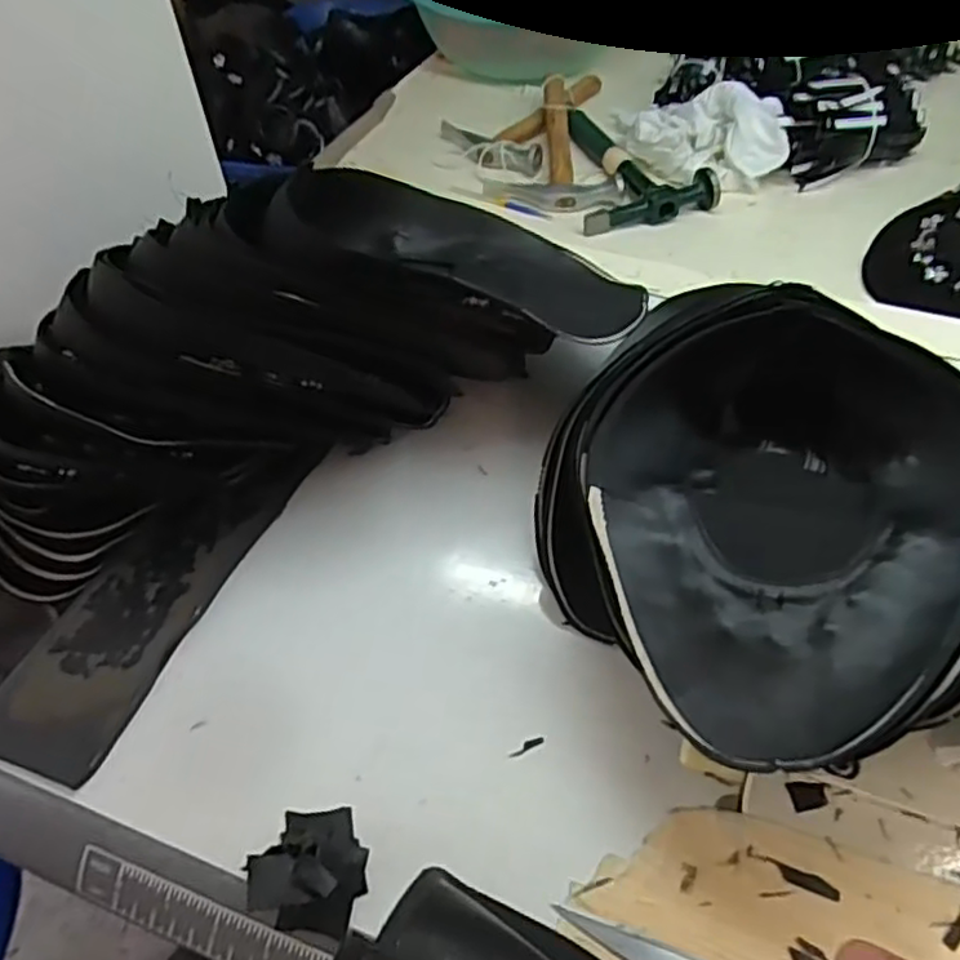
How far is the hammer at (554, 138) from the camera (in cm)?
85.5
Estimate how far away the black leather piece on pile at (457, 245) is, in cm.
53.0
